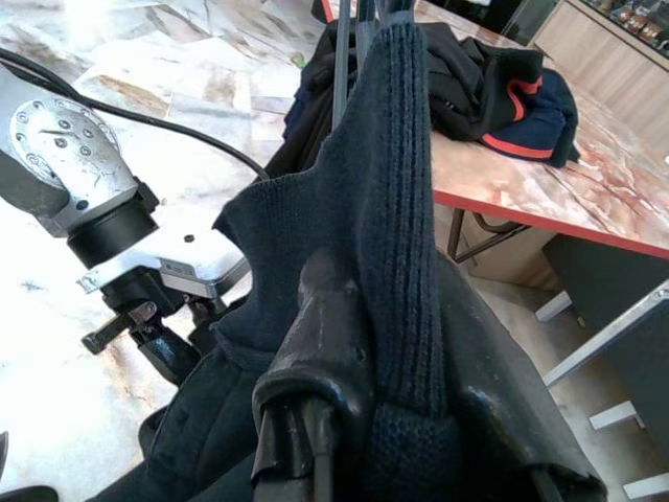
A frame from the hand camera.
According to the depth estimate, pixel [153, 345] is 29.2cm from the camera.
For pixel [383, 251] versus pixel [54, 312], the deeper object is pixel [54, 312].
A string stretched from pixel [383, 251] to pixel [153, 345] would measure 27.4cm.
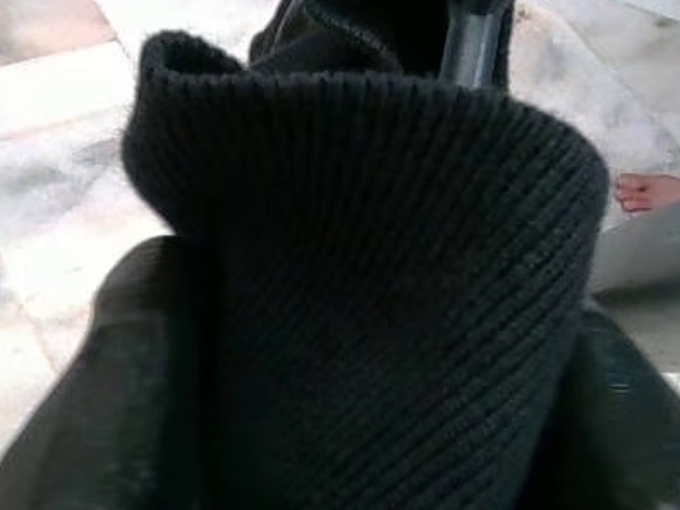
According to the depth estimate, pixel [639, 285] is 39.7cm from the camera.
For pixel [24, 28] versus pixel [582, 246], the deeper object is pixel [24, 28].
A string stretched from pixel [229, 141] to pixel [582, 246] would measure 3.4cm.
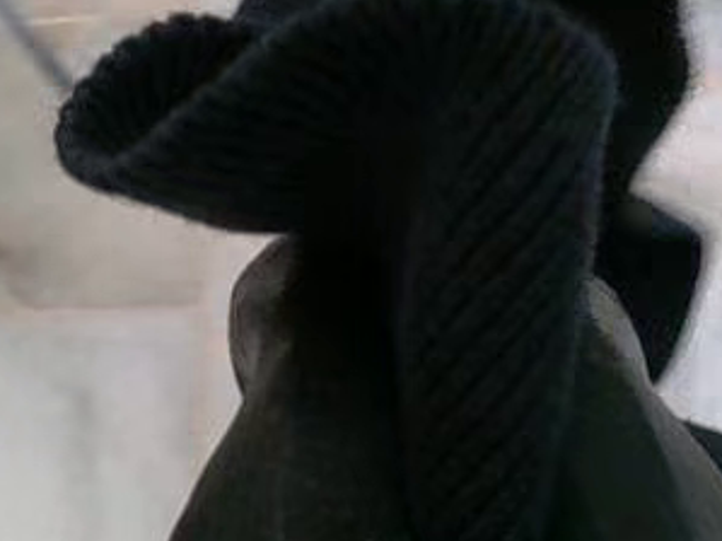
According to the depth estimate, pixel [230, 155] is 6.6cm from the camera.
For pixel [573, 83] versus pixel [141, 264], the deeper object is pixel [141, 264].
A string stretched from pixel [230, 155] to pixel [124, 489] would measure 80.2cm.
